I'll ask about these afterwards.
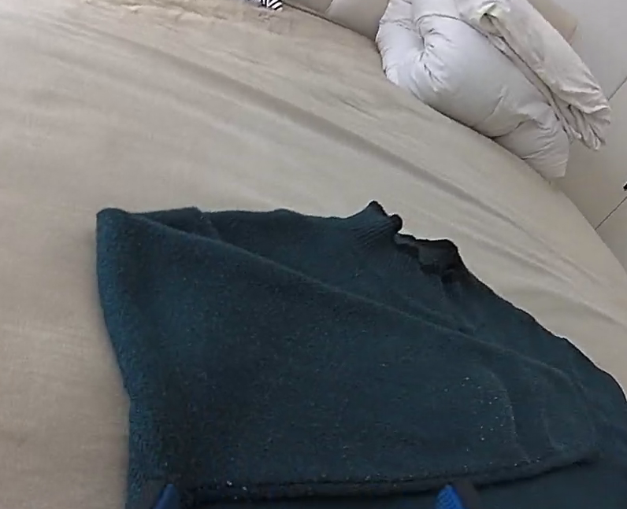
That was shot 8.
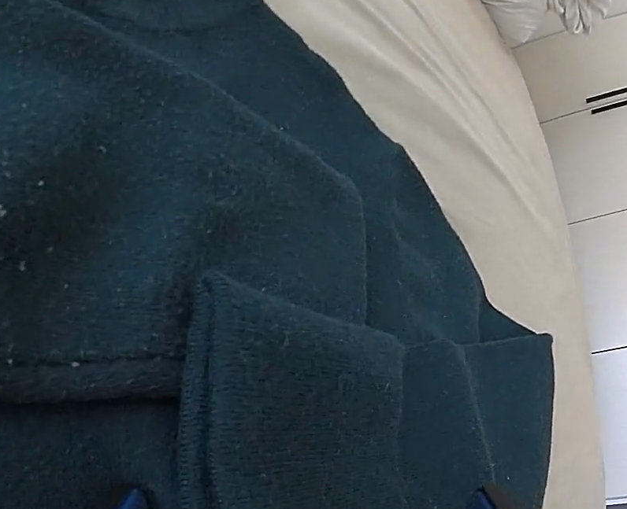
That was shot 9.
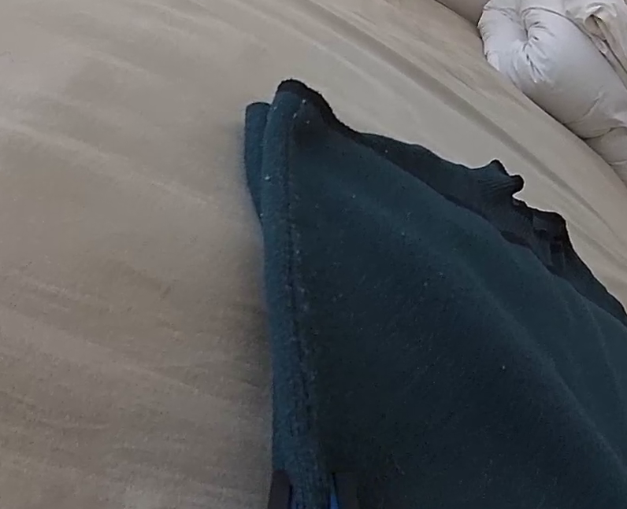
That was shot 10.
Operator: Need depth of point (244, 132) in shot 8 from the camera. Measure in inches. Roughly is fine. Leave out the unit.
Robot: 19
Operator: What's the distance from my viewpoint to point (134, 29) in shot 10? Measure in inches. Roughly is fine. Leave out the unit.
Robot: 11
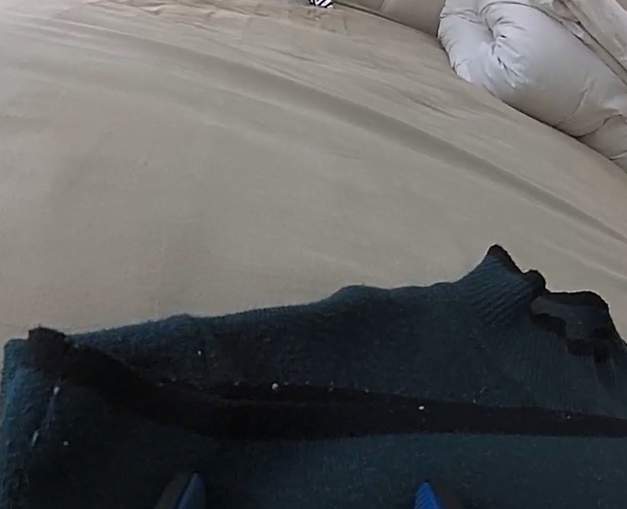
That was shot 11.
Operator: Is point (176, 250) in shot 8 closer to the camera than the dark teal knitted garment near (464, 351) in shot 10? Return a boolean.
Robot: False
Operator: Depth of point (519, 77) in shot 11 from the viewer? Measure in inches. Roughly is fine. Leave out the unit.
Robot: 39
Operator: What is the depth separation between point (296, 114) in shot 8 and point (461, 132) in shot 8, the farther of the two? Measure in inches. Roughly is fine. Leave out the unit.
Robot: 22
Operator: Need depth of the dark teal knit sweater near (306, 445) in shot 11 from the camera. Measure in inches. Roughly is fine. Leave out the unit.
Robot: 5
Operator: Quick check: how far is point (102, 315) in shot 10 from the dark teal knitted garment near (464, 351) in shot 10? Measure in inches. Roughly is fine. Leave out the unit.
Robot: 6
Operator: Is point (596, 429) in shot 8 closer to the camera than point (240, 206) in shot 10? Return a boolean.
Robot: False
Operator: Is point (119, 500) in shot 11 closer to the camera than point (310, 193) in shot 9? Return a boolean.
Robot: True
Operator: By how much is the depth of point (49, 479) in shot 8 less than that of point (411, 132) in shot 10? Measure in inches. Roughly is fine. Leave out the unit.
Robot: 10
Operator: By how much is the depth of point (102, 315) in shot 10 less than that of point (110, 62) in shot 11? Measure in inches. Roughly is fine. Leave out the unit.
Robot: 8
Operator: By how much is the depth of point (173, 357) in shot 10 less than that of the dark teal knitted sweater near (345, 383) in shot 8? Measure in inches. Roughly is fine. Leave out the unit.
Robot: 4
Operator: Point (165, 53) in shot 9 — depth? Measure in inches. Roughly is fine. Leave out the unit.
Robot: 7
